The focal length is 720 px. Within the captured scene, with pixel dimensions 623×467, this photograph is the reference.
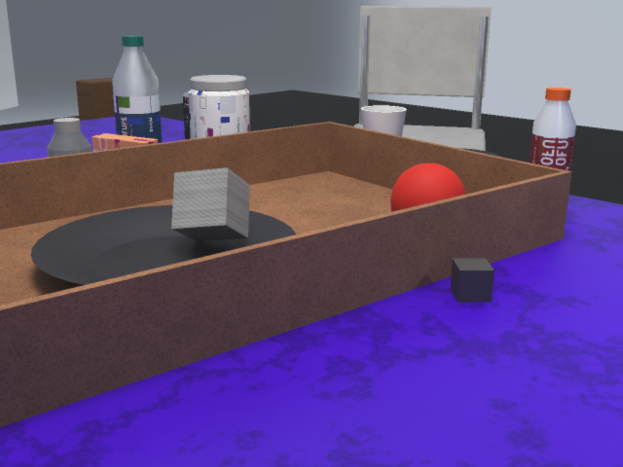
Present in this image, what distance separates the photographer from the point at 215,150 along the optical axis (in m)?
0.94

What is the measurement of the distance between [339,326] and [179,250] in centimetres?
22.1

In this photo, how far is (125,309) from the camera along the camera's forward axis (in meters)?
0.47

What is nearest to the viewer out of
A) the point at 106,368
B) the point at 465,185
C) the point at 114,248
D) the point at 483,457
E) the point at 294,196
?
the point at 483,457

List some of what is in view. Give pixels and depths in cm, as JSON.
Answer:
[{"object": "bottle", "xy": [136, 92], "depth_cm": 99.3}]

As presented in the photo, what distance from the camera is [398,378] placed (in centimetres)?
49.7

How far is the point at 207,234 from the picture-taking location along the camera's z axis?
723 millimetres

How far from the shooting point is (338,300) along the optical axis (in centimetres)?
59.4

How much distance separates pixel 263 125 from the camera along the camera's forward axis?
5187mm

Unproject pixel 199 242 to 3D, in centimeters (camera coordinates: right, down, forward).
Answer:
(-11.6, 1.0, 74.7)

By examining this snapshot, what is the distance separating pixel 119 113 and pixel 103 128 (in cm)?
43.7

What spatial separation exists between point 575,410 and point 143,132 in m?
0.73

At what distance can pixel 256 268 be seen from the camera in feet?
1.74

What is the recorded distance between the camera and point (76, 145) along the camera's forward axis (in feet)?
2.84

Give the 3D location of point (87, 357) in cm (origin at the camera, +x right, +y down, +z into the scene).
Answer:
(-14.4, 7.9, 46.3)

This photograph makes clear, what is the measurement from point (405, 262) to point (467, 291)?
0.193 feet

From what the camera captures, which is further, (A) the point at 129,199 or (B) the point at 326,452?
(A) the point at 129,199

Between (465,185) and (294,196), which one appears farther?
(294,196)
